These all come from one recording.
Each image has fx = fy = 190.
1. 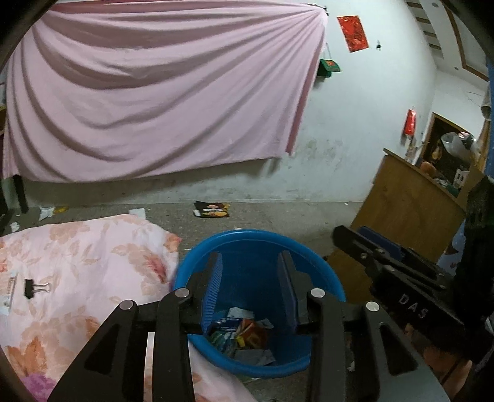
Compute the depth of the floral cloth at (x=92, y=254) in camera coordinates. About 17.5 centimetres.
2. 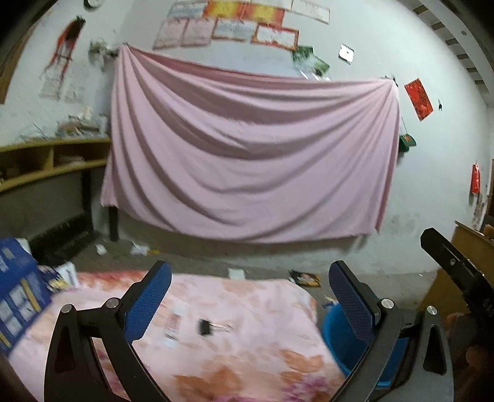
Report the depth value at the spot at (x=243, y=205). About 103.3 centimetres.
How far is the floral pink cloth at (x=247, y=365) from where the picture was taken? About 17.3 centimetres.
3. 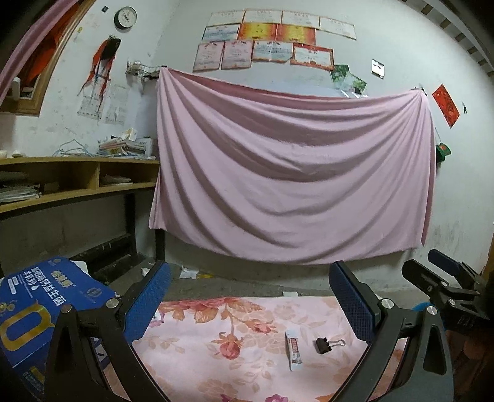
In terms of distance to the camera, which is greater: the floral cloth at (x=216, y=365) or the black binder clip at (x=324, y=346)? The black binder clip.
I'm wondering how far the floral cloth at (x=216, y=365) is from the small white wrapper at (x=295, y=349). About 10.4 centimetres.
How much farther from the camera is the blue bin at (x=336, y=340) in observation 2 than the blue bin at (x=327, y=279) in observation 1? 8.9 centimetres.
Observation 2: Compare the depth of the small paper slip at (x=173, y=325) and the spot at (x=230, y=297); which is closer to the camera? The small paper slip at (x=173, y=325).
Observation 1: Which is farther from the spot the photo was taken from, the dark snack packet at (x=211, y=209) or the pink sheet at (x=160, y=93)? The dark snack packet.
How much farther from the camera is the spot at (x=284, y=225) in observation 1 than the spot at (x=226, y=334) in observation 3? 106.5 centimetres.
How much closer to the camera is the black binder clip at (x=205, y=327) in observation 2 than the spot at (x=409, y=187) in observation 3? 62.6 centimetres.
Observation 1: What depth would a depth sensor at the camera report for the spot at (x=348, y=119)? About 128.8 centimetres.
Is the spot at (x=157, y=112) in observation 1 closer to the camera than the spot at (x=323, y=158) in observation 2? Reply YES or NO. YES.
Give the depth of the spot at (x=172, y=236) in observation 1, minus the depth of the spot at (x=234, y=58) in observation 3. -63.6 centimetres.
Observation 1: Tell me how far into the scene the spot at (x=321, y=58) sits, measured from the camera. About 87.6 centimetres.
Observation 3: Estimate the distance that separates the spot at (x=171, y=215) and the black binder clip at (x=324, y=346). About 102.4 centimetres.
